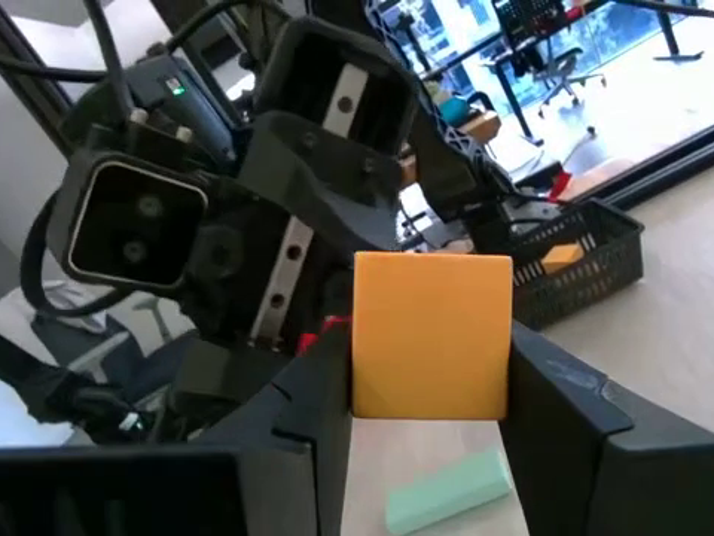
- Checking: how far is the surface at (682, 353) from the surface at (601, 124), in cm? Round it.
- They're about 352 centimetres apart.
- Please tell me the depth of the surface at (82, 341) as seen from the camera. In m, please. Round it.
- 2.14 metres from the camera.
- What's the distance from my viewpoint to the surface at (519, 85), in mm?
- Estimated at 3706 millimetres.
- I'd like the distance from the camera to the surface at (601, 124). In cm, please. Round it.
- About 331 centimetres from the camera.
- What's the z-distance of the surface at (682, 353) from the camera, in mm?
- Depth: 327 millimetres.
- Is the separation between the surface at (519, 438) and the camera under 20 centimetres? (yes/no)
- yes
